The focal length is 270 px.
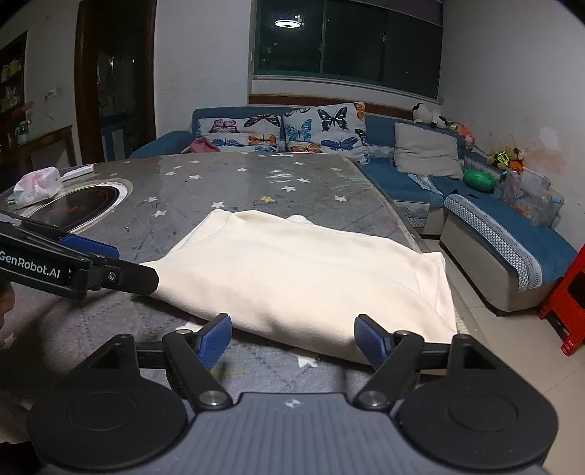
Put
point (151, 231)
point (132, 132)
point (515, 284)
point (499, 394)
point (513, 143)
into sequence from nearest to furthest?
point (499, 394) < point (151, 231) < point (515, 284) < point (513, 143) < point (132, 132)

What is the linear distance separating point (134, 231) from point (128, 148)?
146.84 inches

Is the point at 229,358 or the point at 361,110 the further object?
the point at 361,110

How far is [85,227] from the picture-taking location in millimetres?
327

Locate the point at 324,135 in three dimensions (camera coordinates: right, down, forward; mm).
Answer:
(218, -842, 1810)

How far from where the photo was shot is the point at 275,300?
0.203 m

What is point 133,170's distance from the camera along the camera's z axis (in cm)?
55.5

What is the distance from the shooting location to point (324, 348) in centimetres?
18.7

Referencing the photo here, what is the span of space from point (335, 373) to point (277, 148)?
186.5 centimetres

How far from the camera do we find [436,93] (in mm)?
2441

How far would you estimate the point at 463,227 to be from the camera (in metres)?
1.340

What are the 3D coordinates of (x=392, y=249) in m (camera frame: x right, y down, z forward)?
(0.104, -0.004, 0.274)

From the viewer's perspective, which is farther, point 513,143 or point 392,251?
point 513,143

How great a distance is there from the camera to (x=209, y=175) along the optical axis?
0.509 metres

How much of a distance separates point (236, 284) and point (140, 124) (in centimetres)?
397.5

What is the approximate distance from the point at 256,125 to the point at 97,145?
175.6 centimetres

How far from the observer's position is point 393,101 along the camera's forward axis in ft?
7.503
